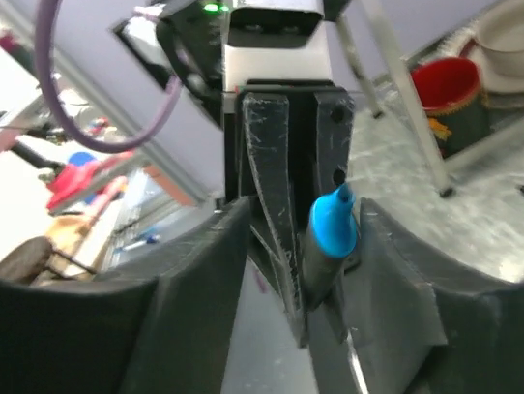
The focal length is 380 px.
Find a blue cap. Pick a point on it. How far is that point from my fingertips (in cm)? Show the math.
Where the fingertips would meet: pixel (302, 207), depth ≈ 14.9 cm
Blue cap: pixel (332, 220), depth ≈ 13.5 cm
Forward = object depth - fingertip depth = 13.5 - 14.9 = -1.4 cm
Right of the fingertips ≈ 1.1 cm
Down from the fingertips ≈ 0.3 cm
Distance = √(forward² + right² + down²) = √((-1.4)² + 1.1² + 0.3²) = 1.8 cm
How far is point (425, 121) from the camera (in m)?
0.472
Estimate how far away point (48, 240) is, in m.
1.559
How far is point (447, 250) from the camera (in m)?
0.483
